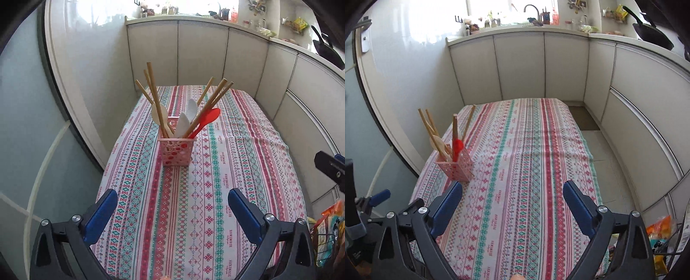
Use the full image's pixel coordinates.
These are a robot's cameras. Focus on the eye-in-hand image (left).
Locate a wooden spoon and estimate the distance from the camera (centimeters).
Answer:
[164, 111], 26.8 centimeters

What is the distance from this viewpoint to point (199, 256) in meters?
0.201

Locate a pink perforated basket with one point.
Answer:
(176,152)

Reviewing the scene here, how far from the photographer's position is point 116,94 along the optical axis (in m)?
0.785

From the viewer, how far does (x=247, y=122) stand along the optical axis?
0.469 meters

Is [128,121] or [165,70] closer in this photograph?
[128,121]

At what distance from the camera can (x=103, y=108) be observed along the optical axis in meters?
0.648

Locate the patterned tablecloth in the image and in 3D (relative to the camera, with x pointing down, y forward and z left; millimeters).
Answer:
[215,194], at (101, 290, -100)

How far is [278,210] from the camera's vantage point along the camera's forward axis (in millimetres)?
245

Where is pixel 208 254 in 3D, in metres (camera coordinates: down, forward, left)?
(0.209, 0.203, -0.072)

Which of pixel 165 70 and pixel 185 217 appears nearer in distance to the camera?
pixel 185 217

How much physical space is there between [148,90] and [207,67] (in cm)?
66.6

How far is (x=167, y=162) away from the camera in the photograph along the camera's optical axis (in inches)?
12.90

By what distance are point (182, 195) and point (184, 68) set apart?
1057mm

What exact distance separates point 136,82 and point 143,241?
33.4 cm

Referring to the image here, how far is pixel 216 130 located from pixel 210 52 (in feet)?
2.799

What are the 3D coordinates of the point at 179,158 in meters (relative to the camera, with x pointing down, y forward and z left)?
(0.016, 0.312, -0.014)

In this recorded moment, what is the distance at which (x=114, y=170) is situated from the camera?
324 millimetres

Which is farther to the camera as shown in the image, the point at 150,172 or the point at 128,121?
the point at 128,121

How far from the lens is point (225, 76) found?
0.992m

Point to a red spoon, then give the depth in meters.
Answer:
(207, 120), 0.234 meters
